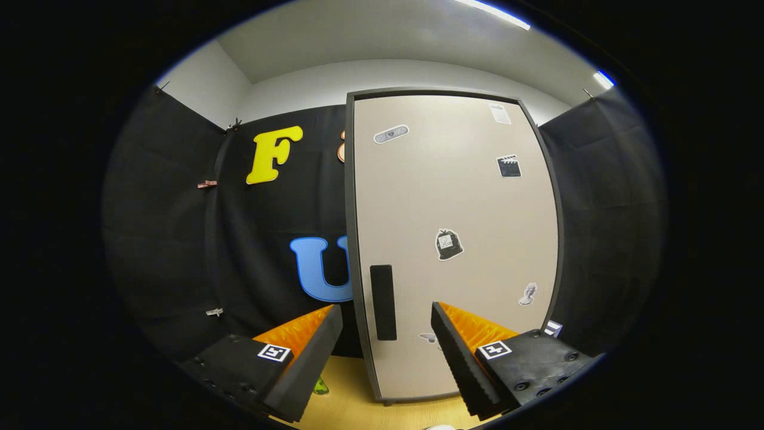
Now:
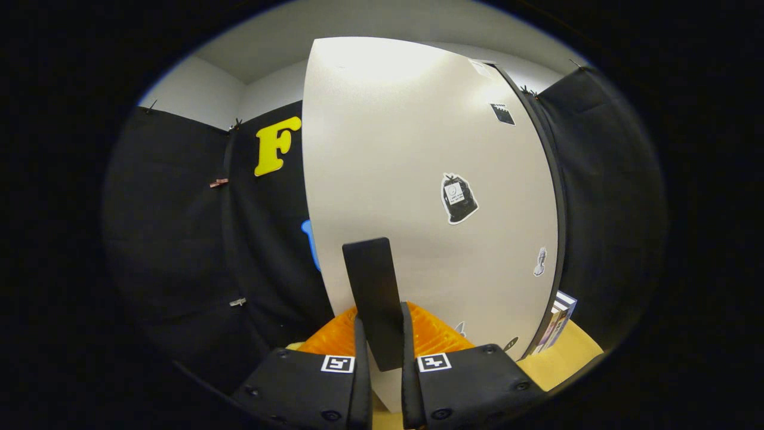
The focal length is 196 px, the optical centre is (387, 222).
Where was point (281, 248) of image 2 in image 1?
[265, 262]
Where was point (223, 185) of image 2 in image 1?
[211, 187]
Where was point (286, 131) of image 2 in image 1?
[285, 140]
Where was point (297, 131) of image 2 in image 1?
[298, 144]
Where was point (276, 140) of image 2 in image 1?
[274, 148]
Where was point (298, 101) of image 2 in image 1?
[303, 110]
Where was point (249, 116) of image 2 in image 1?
[250, 117]
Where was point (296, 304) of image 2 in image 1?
[275, 320]
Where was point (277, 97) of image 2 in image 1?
[281, 102]
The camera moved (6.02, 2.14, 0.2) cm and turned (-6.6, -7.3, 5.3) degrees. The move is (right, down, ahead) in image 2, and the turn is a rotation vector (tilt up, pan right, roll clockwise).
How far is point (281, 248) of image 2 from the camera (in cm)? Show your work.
Match in image 1: (265, 262)
Lens distortion: too large to triangulate
Estimated depth ~ 73.0 cm
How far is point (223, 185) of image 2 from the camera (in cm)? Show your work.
Match in image 1: (211, 187)
Lens distortion: too large to triangulate
Estimated depth ~ 69.9 cm
